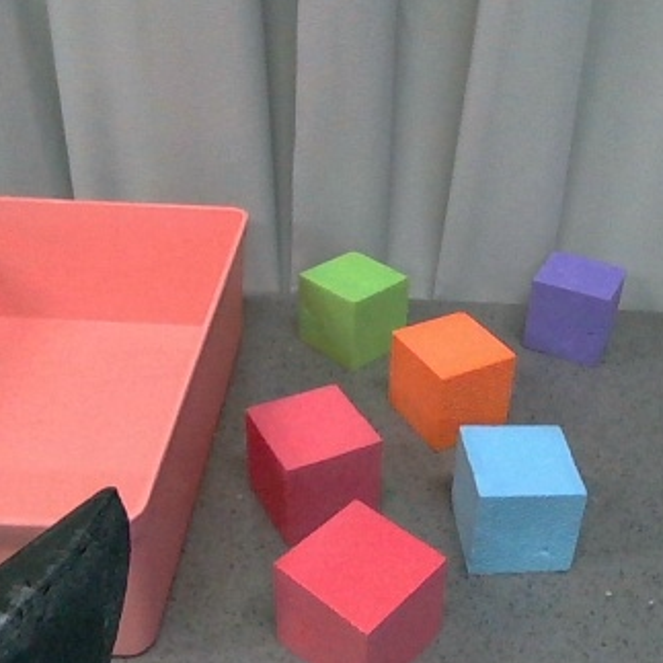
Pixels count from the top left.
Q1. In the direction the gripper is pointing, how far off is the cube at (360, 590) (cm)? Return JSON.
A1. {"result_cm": 19.5}

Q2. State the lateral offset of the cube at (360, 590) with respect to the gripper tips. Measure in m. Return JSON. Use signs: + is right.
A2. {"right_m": -0.023}

